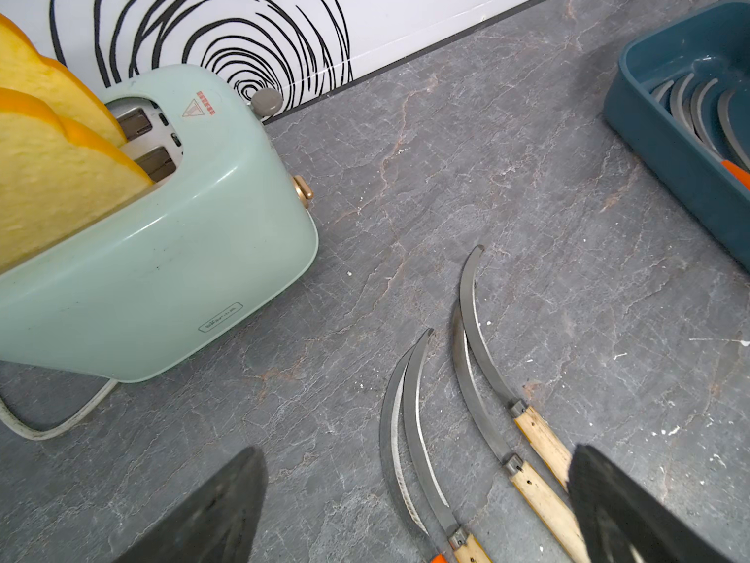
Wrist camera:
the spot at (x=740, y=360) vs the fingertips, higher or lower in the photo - Higher.
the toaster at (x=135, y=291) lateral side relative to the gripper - Left.
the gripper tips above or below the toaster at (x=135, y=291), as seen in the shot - Below.
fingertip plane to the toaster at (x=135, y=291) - 13.0 centimetres.
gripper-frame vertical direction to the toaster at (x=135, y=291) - Down.
